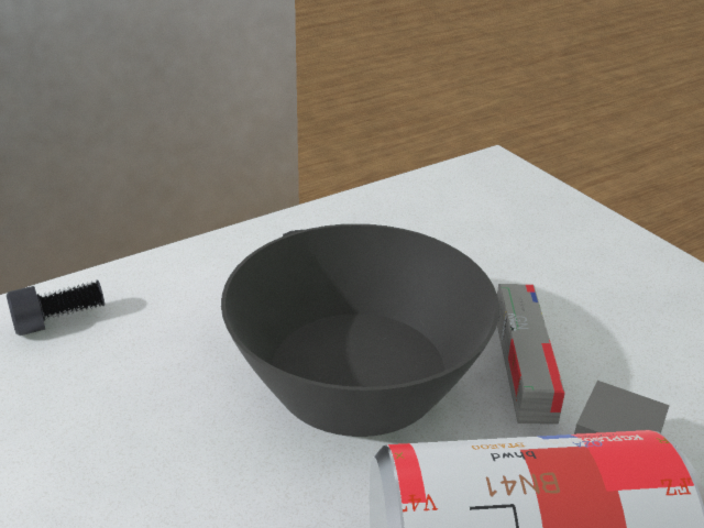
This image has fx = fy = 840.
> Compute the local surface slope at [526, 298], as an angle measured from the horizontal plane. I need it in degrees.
0°.
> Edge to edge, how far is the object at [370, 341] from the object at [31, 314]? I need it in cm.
9 centimeters.
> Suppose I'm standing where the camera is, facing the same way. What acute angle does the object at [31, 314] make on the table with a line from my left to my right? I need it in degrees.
26°.
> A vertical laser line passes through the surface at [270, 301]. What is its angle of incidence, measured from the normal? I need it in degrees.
64°.
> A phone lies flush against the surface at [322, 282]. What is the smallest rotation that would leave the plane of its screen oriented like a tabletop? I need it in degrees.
64°.
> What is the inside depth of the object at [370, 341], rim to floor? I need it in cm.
5 centimeters.
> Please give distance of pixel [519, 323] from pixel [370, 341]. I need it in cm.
8 centimeters.
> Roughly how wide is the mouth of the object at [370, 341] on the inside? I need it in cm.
13 centimeters.
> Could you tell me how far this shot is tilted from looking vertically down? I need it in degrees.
56°.
